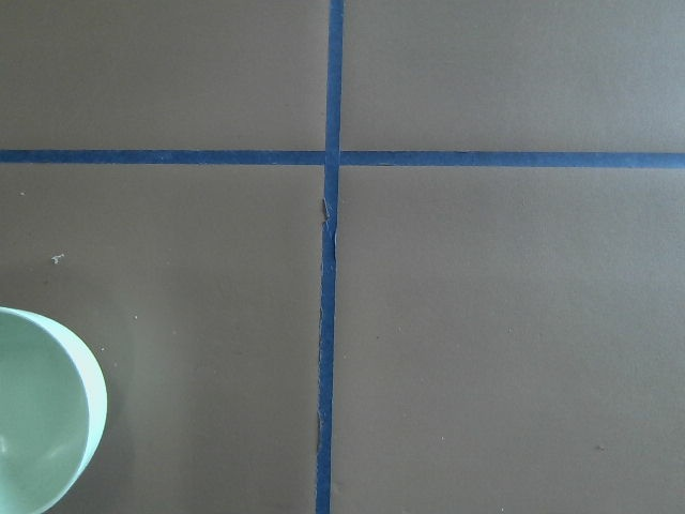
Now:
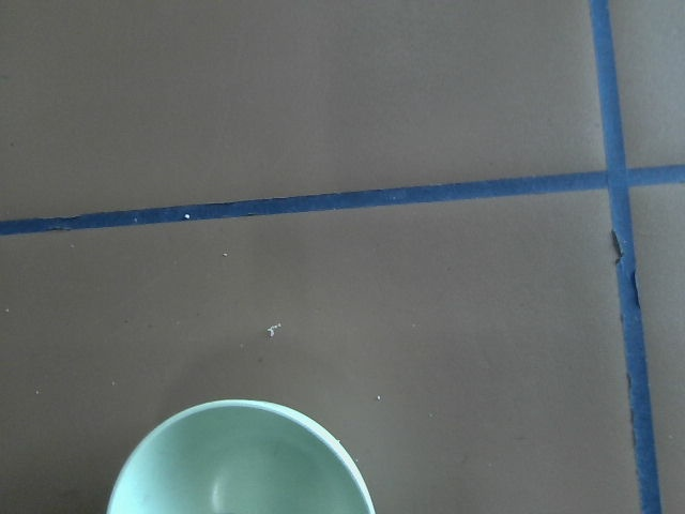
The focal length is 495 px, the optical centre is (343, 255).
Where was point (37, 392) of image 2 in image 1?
out of view
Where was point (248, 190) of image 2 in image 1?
[45, 140]
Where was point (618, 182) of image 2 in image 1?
[332, 161]
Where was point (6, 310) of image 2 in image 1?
out of view
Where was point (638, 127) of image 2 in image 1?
[351, 119]
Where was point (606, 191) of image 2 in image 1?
[322, 167]
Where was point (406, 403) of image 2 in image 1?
[156, 322]
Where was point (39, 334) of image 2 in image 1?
out of view
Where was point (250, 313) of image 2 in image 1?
[40, 243]
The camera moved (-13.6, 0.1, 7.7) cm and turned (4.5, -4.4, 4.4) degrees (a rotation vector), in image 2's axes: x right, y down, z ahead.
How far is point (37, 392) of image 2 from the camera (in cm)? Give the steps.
Match in image 1: out of view, so can't triangulate
Depth by eye: about 31.4 cm
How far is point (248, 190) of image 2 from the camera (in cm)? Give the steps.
Match in image 1: (45, 140)
Lens distortion: small
Corrected for the turn = (45, 140) rotated by (-4.5, 4.4, -4.4) degrees = (92, 205)
Disparity in x = 92 - 248 = -156 px
Pixels from centre = 92 - 343 = -251 px
Depth = (focal length * move right - pixels from centre * move ahead) / disparity = (495 * (-13.6) - (-251) * 7.7) / (-156) = (-6732 - (-1932.7)) / (-156) = -4799.3 / (-156) = 30.8 cm
